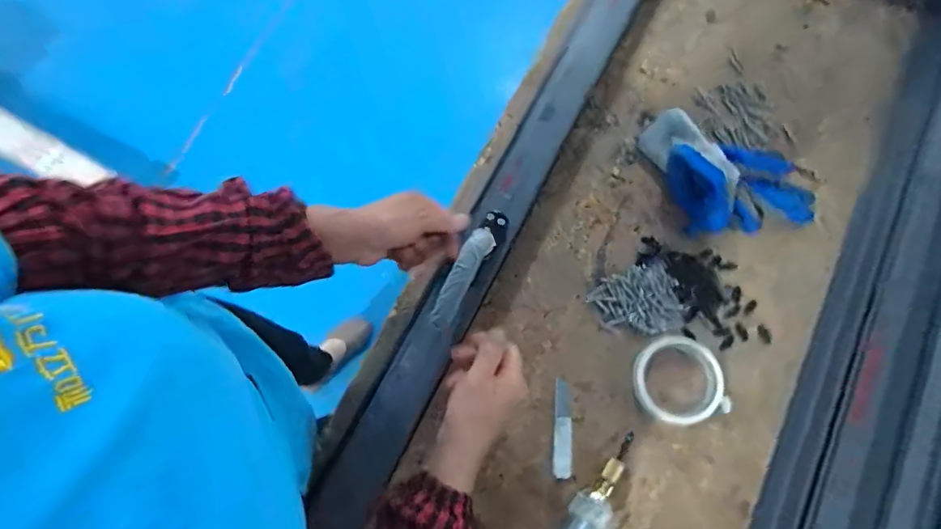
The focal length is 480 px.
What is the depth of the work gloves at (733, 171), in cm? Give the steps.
Edge pixels: (637, 139), (814, 220)
Actual size parallel to the image plane ~ 23.6 cm
Size in the image = sqrt((814 - 637)**2 + (220 - 139)**2) = 195 px
Distance = focal length * actual size / size in the image = 480 * 23.6 / 195 = 58.1 cm
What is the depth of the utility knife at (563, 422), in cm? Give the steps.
Edge pixels: (562, 379), (561, 479)
Actual size parallel to the image plane ~ 11.5 cm
Size in the image = sqrt((562 - 561)**2 + (479 - 379)**2) = 100 px
Distance = focal length * actual size / size in the image = 480 * 11.5 / 100 = 55.2 cm
